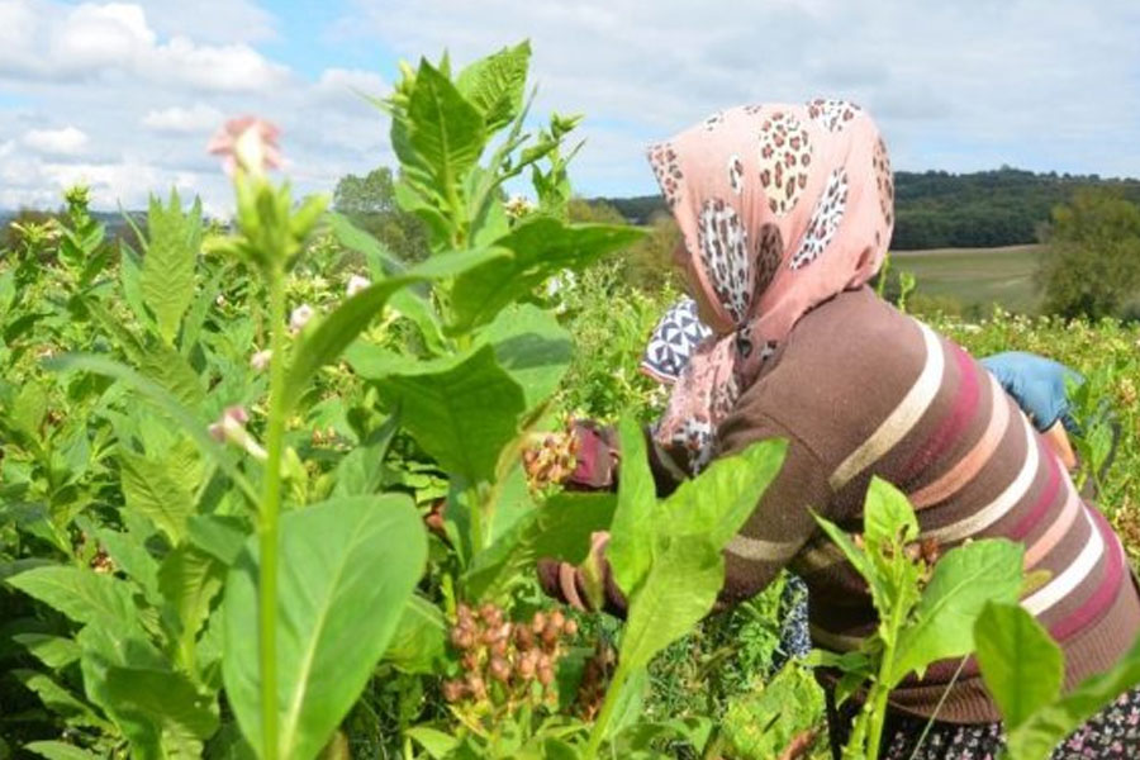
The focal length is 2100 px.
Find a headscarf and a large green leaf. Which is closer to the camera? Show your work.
Headscarf: at (765, 241), depth ≈ 257.2 cm
Large green leaf: at (532, 265), depth ≈ 159.9 cm
Compare the depths: 159.9 < 257.2
Closer: large green leaf
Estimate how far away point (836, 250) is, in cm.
249.5
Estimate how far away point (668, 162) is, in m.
2.633
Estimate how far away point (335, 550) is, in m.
1.467
